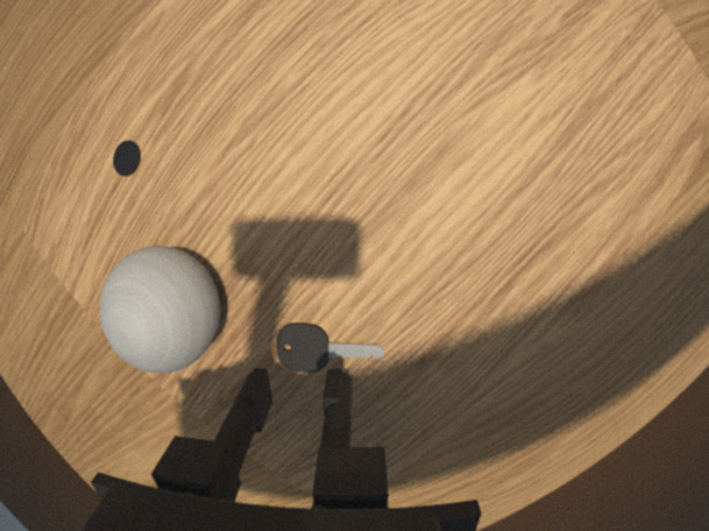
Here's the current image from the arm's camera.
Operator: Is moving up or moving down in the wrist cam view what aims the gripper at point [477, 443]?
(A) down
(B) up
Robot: A
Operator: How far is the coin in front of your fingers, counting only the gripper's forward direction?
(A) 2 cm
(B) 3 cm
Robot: B
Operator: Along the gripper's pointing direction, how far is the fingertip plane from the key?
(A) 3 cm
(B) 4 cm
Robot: A
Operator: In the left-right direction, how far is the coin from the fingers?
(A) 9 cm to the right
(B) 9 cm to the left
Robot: B
